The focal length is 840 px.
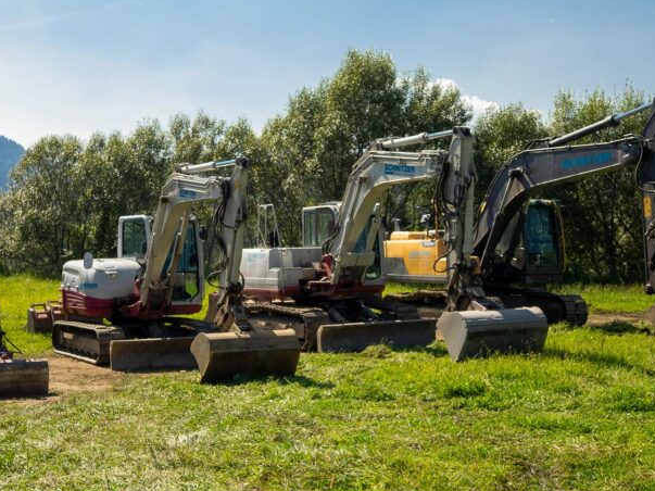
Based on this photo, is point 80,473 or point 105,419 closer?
point 80,473

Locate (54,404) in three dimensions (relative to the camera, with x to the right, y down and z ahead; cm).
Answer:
(-334, 195, 1030)

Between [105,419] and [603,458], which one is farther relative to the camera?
[105,419]

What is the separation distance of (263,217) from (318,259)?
1.94 m

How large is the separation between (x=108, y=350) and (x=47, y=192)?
38.1 m

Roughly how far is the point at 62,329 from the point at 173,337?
233 cm

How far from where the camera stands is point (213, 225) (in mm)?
13375

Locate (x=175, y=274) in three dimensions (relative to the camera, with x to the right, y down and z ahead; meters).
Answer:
(-2.76, 0.52, 15.23)

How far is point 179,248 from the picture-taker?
15.1 metres

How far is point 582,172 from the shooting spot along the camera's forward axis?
1635cm

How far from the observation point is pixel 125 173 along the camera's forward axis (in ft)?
157

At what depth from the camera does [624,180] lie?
32.3 metres

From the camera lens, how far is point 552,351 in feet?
41.3

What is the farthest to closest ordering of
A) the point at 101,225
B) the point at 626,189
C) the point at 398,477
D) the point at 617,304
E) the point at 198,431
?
the point at 101,225 > the point at 626,189 > the point at 617,304 > the point at 198,431 > the point at 398,477

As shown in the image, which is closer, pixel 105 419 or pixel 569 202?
pixel 105 419

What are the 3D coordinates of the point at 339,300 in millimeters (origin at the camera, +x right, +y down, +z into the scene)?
(238, 1095, 16813)

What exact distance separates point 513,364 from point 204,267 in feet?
22.9

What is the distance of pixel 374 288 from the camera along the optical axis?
1686 cm

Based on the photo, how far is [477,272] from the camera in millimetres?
14290

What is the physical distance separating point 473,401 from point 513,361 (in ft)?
7.80

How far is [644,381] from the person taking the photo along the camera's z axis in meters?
9.80

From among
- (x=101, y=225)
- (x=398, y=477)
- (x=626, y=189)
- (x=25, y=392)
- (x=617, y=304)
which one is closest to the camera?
(x=398, y=477)

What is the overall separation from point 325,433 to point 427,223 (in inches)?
531
